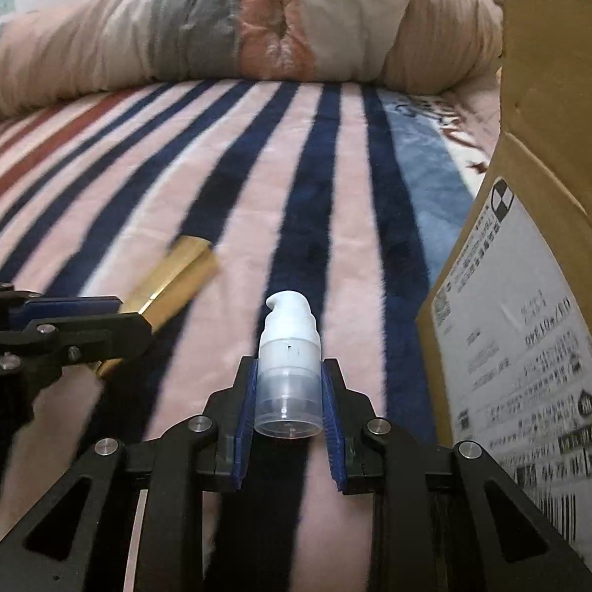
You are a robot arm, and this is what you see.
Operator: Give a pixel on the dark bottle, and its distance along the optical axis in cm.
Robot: Not in the image
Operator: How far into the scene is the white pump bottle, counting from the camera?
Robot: 11.1 cm
